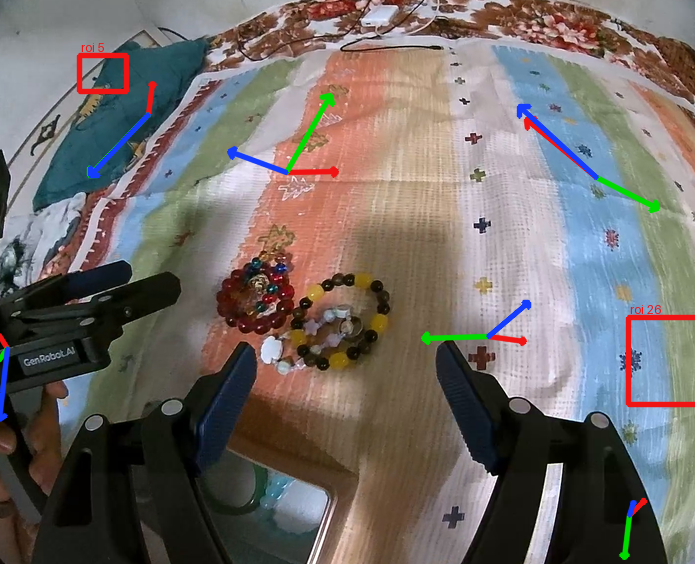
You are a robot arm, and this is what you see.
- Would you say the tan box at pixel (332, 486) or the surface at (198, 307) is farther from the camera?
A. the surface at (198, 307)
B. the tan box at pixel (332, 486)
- A
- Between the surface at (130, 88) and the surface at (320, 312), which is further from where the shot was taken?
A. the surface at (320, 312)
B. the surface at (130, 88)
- B
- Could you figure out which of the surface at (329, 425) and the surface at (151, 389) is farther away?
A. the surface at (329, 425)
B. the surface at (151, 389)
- B
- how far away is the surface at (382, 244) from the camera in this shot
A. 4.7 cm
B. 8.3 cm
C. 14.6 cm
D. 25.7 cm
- D
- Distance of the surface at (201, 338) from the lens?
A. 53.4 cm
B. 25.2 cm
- B
